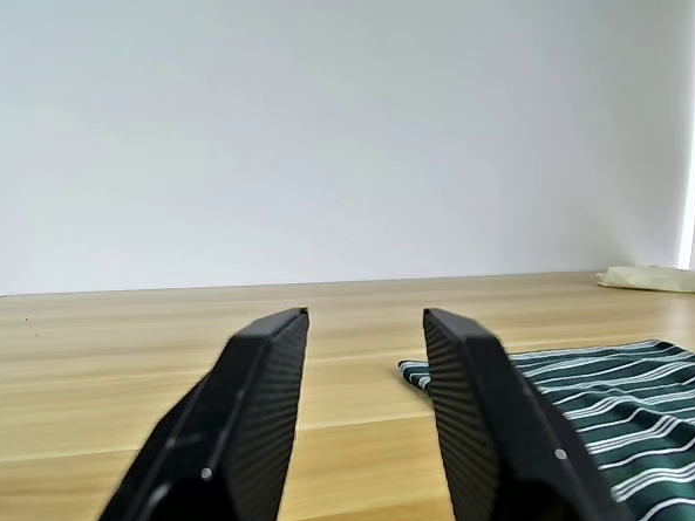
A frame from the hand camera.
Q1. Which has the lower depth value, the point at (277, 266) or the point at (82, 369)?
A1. the point at (82, 369)

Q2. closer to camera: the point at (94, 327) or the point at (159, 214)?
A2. the point at (94, 327)

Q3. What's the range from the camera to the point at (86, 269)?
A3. 605 millimeters

